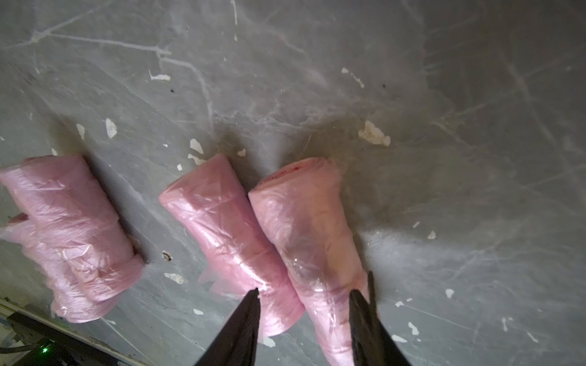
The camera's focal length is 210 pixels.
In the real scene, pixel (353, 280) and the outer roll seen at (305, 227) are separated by 38 millimeters, point to point.
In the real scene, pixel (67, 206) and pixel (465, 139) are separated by 235 millimeters, point to point.
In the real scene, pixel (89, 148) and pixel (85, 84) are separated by 45 millimeters, point to point.
